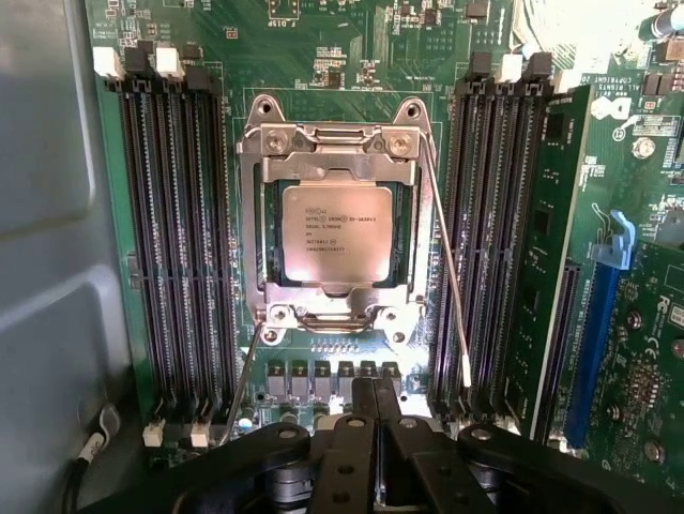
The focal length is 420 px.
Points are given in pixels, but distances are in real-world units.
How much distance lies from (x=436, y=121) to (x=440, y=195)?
0.028 meters

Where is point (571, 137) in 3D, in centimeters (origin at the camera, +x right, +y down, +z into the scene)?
(7.6, -4.0, 13.9)

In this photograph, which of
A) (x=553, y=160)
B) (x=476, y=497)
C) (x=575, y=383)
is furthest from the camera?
(x=575, y=383)

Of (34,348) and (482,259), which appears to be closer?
(34,348)

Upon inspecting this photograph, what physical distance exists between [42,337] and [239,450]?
0.088 metres

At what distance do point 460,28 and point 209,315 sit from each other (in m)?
0.151

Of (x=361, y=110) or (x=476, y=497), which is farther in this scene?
(x=361, y=110)

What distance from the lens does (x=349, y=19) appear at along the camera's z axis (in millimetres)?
152

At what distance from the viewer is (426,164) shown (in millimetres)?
164

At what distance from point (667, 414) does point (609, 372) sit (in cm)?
3.0

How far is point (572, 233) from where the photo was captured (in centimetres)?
17.7

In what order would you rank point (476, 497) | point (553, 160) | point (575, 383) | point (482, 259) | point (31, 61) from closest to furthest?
point (476, 497), point (31, 61), point (553, 160), point (482, 259), point (575, 383)

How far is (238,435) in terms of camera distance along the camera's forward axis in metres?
0.198

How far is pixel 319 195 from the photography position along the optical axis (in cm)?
16.1

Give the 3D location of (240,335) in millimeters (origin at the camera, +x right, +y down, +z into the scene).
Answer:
(-45, 35, 185)

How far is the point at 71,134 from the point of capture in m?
0.147

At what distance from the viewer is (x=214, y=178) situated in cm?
16.4

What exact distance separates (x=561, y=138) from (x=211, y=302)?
0.489 ft

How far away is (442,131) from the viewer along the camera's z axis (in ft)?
0.534

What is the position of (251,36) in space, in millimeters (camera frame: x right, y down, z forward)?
(-33, -80, 153)

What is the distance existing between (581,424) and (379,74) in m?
0.178

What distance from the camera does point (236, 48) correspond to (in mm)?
154

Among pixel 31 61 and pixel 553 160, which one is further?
pixel 553 160
